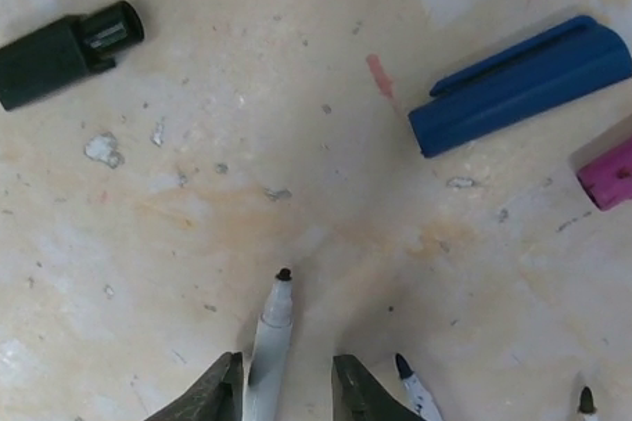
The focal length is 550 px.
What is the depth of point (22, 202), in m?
0.140
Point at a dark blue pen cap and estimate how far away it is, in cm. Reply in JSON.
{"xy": [578, 56], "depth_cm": 10.1}
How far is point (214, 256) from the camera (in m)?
0.141
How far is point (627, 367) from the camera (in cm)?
14.1
